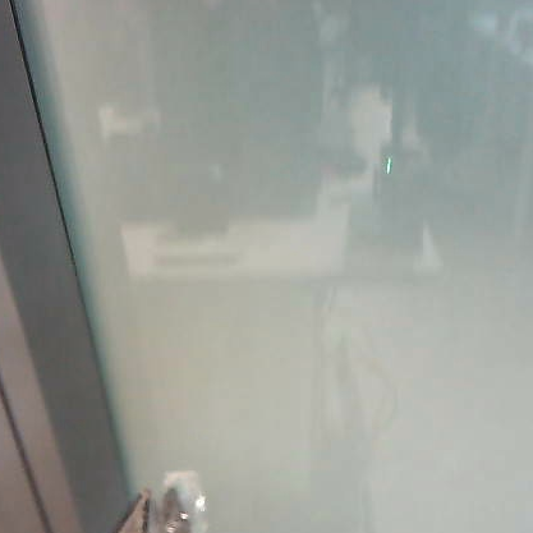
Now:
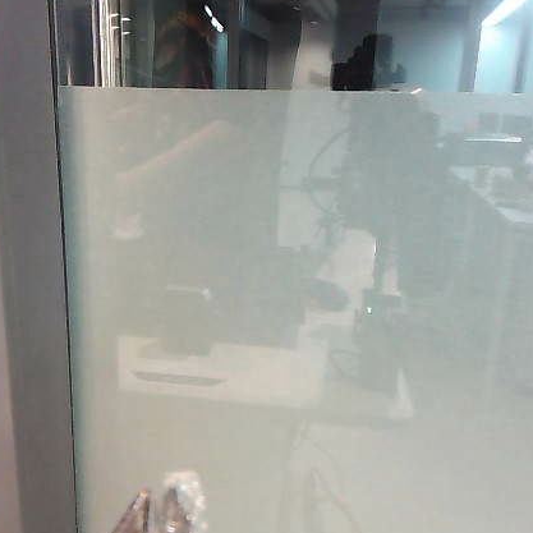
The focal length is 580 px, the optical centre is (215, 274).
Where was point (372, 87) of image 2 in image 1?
out of view
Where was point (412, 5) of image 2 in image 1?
out of view
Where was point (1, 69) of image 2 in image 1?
out of view
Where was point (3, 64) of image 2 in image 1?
out of view
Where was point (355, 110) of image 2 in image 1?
out of view
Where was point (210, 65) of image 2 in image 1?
out of view
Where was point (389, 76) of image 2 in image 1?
out of view
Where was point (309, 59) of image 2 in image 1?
out of view
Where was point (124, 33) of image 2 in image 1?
out of view
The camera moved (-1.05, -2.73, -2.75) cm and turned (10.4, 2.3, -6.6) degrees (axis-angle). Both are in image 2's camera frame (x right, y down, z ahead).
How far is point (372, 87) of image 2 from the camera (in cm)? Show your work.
Same point in image 1: out of view, so can't triangulate
Estimated depth ~ 30.2 cm
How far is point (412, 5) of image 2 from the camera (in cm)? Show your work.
Same point in image 1: out of view, so can't triangulate
Estimated depth ~ 29.1 cm
